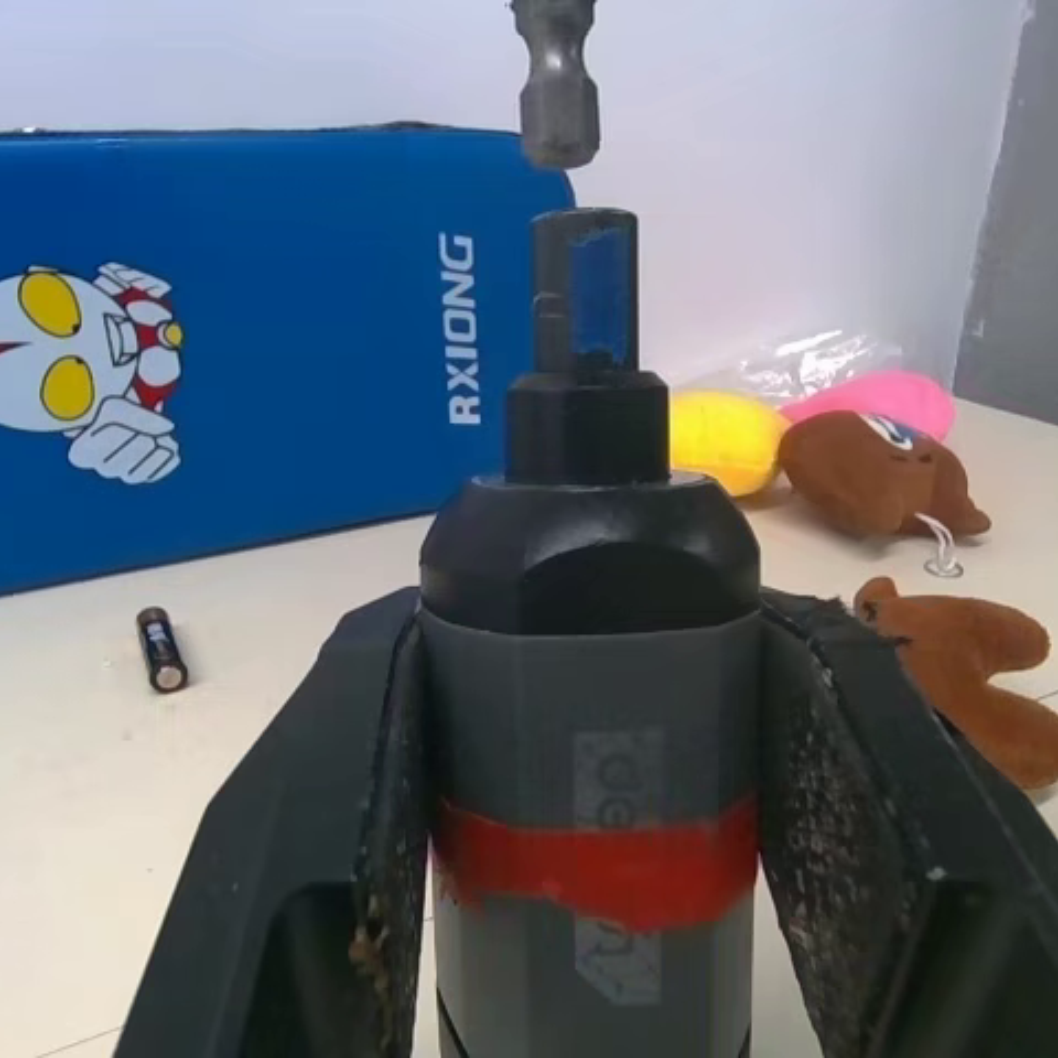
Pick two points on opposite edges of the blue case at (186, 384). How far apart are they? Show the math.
Real size ~ 19.3 cm
Opposite edges: (181, 133), (191, 559)
Size in pixels = sqrt((191 - 181)**2 + (559 - 133)**2) = 426 px
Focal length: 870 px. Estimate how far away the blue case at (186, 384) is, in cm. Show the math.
Depth = focal length * real size / size in pixels = 870 * 19.3 / 426 = 39.4 cm
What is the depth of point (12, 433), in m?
0.374
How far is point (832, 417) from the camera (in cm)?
46.2
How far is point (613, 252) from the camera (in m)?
0.086
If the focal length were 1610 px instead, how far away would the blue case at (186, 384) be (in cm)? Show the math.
Depth = focal length * real size / size in pixels = 1610 * 19.3 / 426 = 72.9 cm
